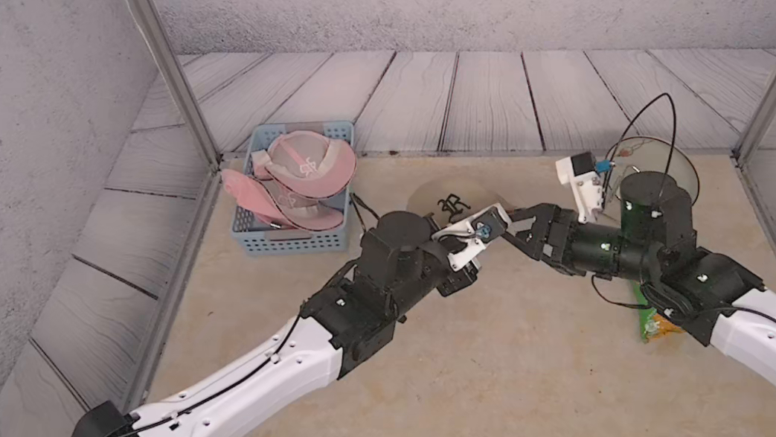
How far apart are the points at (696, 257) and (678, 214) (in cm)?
7.2
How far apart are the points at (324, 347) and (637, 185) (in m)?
0.353
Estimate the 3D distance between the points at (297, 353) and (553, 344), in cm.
54.4
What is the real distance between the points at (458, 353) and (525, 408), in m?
0.137
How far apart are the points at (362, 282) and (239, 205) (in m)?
0.517
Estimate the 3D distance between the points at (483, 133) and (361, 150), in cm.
27.6
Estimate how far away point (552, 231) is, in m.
0.640
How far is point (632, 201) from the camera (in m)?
0.567
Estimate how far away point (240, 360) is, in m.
0.505
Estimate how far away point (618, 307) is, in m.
0.648
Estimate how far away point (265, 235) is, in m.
0.998
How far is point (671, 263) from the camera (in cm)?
57.7
